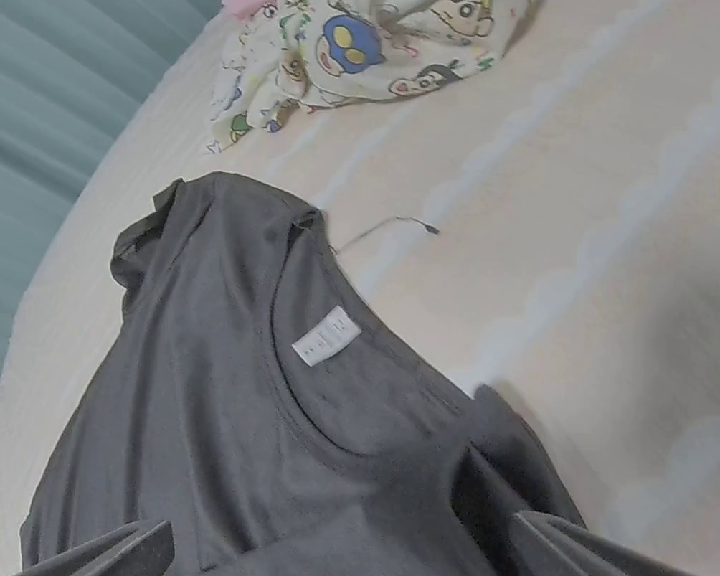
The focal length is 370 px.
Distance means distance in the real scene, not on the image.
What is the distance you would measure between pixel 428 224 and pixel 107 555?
0.18 metres

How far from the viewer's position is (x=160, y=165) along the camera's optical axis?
512 mm

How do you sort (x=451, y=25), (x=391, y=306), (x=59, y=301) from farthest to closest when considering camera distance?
1. (x=59, y=301)
2. (x=451, y=25)
3. (x=391, y=306)

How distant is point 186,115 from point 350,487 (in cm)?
61.7

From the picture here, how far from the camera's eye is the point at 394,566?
0.365 feet

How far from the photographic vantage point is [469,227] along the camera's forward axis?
6.88 inches

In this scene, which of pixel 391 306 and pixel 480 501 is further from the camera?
pixel 391 306

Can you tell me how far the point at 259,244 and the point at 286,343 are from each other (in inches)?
3.30

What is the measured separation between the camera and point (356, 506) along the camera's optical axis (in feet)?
0.44

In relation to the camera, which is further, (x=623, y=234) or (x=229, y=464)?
(x=229, y=464)

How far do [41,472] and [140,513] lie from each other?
0.33 m

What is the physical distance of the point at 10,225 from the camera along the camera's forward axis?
1216 mm

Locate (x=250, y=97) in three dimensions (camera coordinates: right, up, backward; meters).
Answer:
(-0.096, 0.175, -0.314)

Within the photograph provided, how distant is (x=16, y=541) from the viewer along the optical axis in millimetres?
358

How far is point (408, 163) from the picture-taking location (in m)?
0.21

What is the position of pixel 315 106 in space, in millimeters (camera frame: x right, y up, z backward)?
(-34, 149, -292)

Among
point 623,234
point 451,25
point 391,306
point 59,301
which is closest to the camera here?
point 623,234

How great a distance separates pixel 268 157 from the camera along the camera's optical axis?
12.23 inches

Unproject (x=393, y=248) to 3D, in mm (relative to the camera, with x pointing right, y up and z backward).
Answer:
(17, 20, -194)

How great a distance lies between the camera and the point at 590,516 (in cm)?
9.6

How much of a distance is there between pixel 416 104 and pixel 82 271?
633 mm

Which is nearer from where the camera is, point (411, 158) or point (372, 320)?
point (372, 320)

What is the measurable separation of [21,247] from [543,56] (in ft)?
6.44
